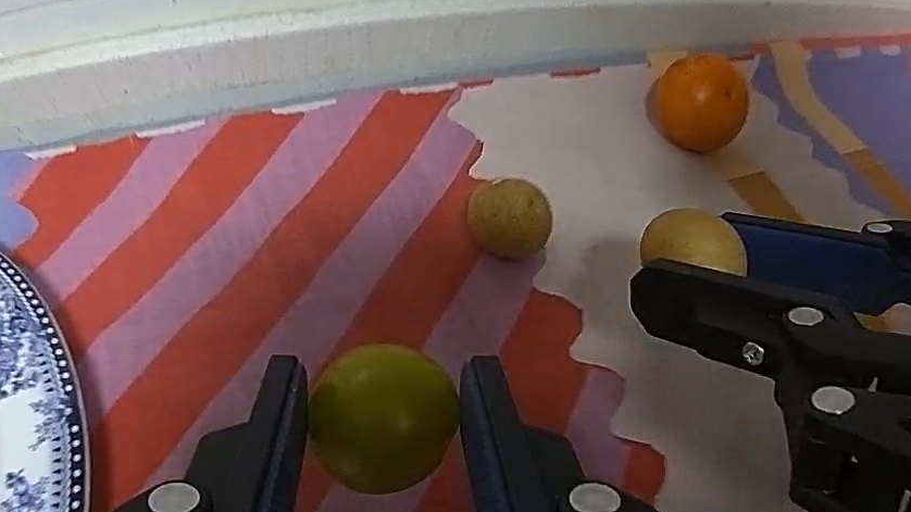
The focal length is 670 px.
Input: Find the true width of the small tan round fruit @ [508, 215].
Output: 2.7 cm
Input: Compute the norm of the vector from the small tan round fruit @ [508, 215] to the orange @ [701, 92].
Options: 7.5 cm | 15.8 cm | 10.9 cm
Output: 10.9 cm
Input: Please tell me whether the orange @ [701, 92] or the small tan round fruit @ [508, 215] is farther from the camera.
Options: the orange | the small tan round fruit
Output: the orange
